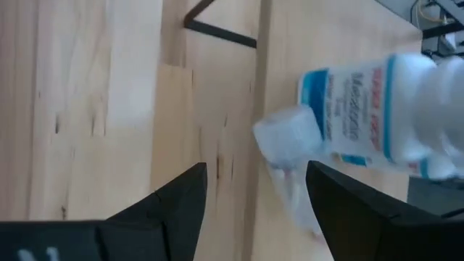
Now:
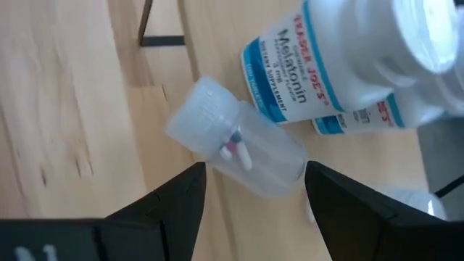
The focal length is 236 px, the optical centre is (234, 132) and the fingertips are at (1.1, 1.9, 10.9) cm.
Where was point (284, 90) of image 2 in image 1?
[337, 123]
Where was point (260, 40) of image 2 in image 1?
[329, 73]
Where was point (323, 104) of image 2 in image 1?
[373, 147]
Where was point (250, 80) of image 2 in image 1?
[302, 102]
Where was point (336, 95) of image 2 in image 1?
[390, 144]
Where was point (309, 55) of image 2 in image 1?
[379, 103]
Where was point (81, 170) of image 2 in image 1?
[95, 127]
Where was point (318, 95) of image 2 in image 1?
[372, 138]
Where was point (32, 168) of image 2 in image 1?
[49, 112]
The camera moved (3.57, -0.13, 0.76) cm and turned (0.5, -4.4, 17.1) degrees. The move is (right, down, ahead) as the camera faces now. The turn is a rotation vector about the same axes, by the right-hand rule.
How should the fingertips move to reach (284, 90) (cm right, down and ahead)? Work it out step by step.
Match in image 1: (337, 123)
Lens distortion: small
Without the rotation = (337, 123) rotated by (-0.5, 4.4, -17.1) degrees = (352, 91)
Parallax in x = 352 - 284 = 68 px
Pixels from centre = 352 - 234 = 118 px
Depth = (focal length * move right - pixels from centre * move ahead) / parallax = (236 * 3.57 - 118 * 0.76) / 68 = (842.52 - 89.68) / 68 = 752.84 / 68 = 11.1 cm
Right of the camera = (x - centre x) * depth / focal length = (284 - 234) * 11.1 / 236 = 2.4 cm
Down from the camera = (y - centre y) * depth / focal length = (90 - 132) * 11.1 / 236 = -2.0 cm
Offset = (right, down, depth) - fingertips = (2.4, -2.0, 11.1) - (1.1, 1.9, 10.9) = (1.3, -3.9, 0.2) cm
Between the fingers? no
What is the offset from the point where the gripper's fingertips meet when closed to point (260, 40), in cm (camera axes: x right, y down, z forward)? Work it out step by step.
Match in image 1: (329, 73)
Lens distortion: small
Without the rotation = (329, 73) rotated by (-0.5, 4.4, -17.1) degrees = (328, 45)
Parallax in x = 328 - 260 = 68 px
Pixels from centre = 328 - 234 = 94 px
Depth = (focal length * move right - pixels from centre * move ahead) / parallax = (236 * 3.57 - 94 * 0.76) / 68 = (842.52 - 71.44) / 68 = 771.08 / 68 = 11.3 cm
Right of the camera = (x - centre x) * depth / focal length = (260 - 234) * 11.3 / 236 = 1.2 cm
Down from the camera = (y - centre y) * depth / focal length = (40 - 132) * 11.3 / 236 = -4.4 cm
Offset = (right, down, depth) - fingertips = (1.2, -4.4, 11.3) - (1.1, 1.9, 10.9) = (0.1, -6.3, 0.4) cm
Between the fingers? no
